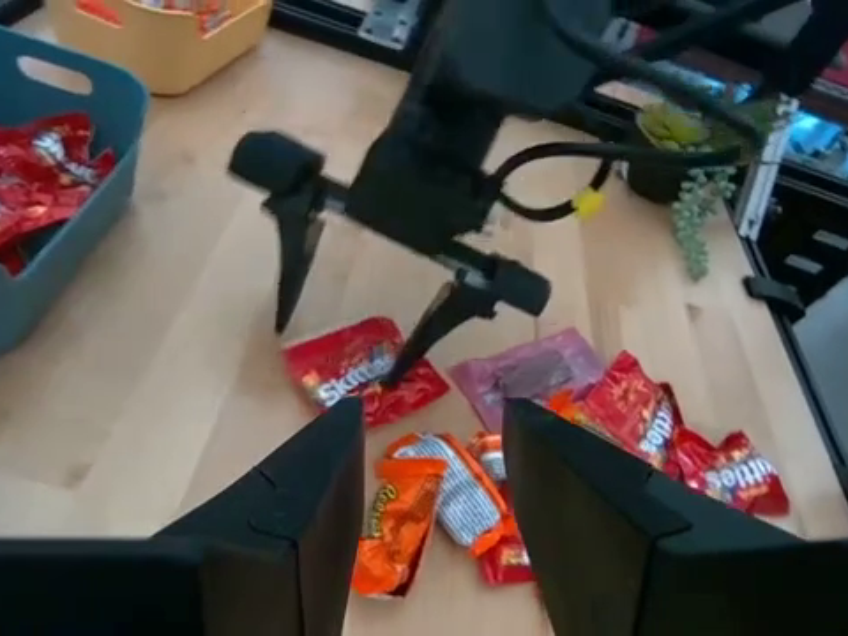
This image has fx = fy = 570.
Query: Suppose the red candy packet at (338, 363) leans over sideways onto the pinkish-mauve packet at (550, 364). Which side of the red candy packet at (338, 363) should be propped, left or right, camera's view?
Result: right
Query: Suppose the pinkish-mauve packet at (550, 364) is moved to where the red candy packet at (338, 363) now sits. Which way does it go in the image, left or right?
Result: left
